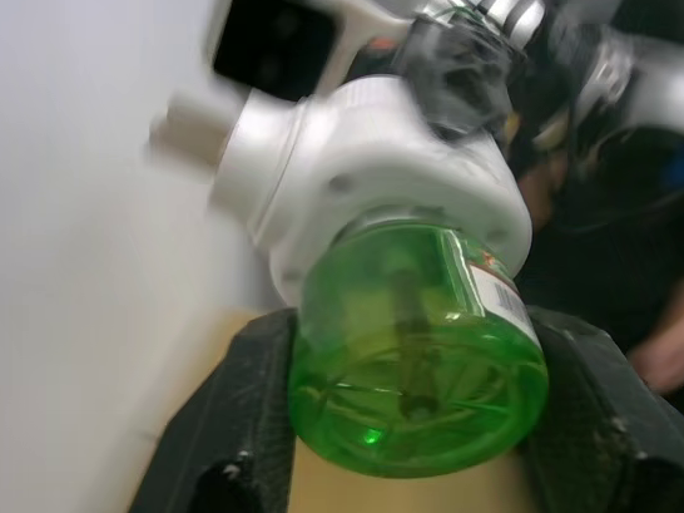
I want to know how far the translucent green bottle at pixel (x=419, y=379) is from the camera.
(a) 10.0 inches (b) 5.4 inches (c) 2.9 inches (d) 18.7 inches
(c)

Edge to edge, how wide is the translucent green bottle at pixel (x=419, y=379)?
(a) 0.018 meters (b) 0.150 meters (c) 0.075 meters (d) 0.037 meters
(d)

